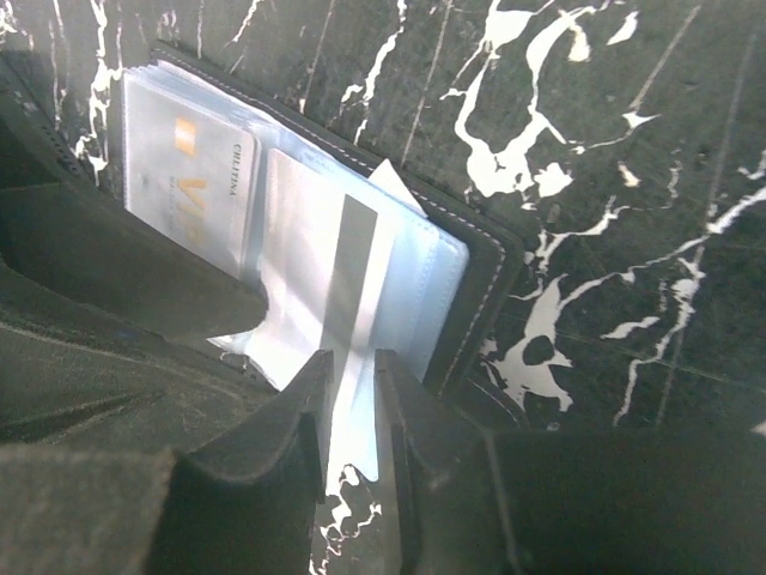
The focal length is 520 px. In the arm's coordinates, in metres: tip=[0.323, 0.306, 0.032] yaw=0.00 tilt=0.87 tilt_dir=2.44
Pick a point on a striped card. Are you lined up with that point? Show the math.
Striped card: pixel (348, 300)
Spot straight below the gripper: (389, 340)
Offset right in the image ≈ -0.009 m
Offset up in the image ≈ 0.013 m
Image right, in the arm's axes = (cos(yaw), sin(yaw)) = (cos(0.00), sin(0.00)) = (1.000, 0.000)
Image up, in the arm's axes = (-sin(yaw), cos(yaw)) = (0.000, 1.000)
Move = offset right * image right + offset up * image up = -0.009 * (1.000, 0.000) + 0.013 * (0.000, 1.000) = (-0.009, 0.013) m
Target = tip + move = (0.323, 0.306) + (-0.009, 0.013) = (0.314, 0.319) m
Distance to move = sqrt((-0.009)^2 + 0.013^2) = 0.016 m
Lined up (within 0.02 m)? 0.016 < 0.02, so yes
